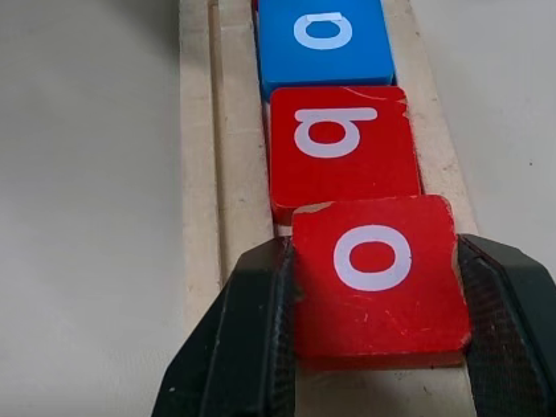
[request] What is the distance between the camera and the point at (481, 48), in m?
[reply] around 0.135 m
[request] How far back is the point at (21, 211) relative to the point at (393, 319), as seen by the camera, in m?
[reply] around 0.033 m
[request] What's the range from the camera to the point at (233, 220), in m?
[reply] around 0.111 m
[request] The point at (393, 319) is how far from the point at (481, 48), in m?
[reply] around 0.085 m
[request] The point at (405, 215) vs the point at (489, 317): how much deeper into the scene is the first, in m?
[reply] around 0.020 m
